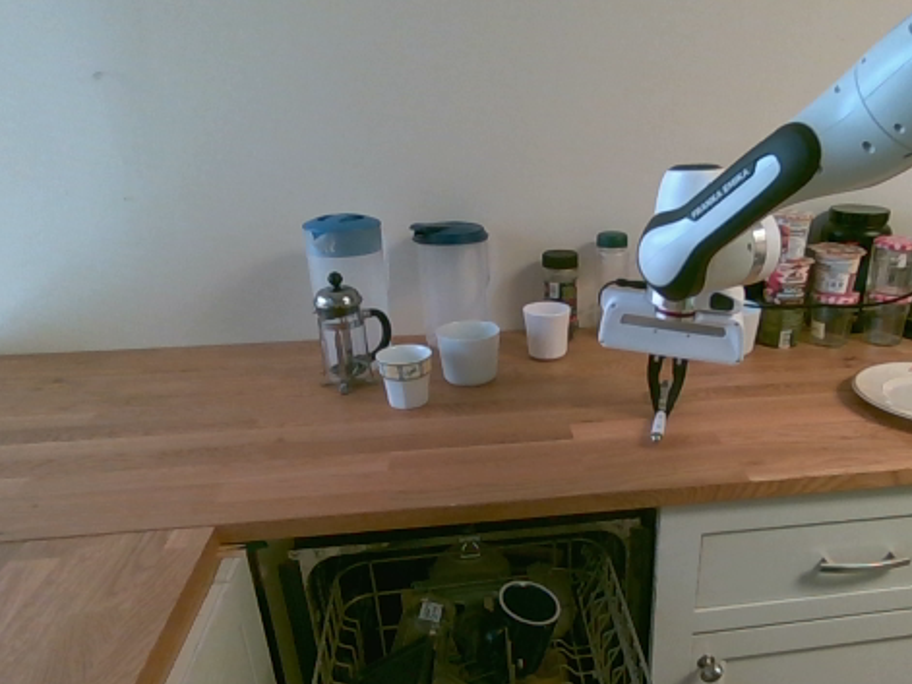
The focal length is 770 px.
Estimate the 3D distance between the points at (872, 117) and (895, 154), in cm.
4.1
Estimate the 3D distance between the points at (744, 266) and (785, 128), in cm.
18.3
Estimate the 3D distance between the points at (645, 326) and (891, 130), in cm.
42.5
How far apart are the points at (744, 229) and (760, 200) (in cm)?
3.9
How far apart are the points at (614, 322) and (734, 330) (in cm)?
16.0
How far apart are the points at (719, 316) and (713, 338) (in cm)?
3.6
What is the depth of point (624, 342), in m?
1.061
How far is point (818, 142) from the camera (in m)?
0.708
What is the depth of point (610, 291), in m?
1.046
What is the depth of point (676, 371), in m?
1.072
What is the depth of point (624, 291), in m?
1.042
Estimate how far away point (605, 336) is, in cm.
106.3
